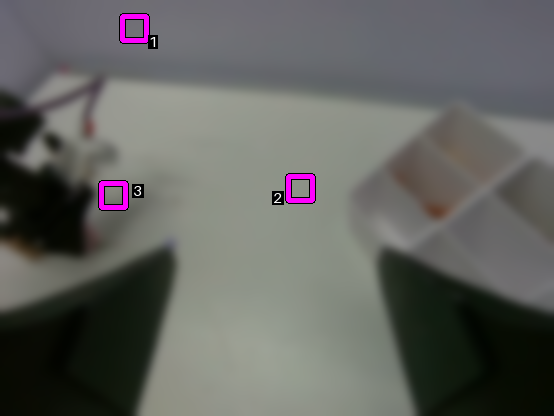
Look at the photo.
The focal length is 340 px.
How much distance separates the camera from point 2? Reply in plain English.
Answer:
50.0 cm, roughly.
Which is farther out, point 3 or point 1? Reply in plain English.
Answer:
Point 1, I'd say.
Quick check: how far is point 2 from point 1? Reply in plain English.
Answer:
~47.2 cm
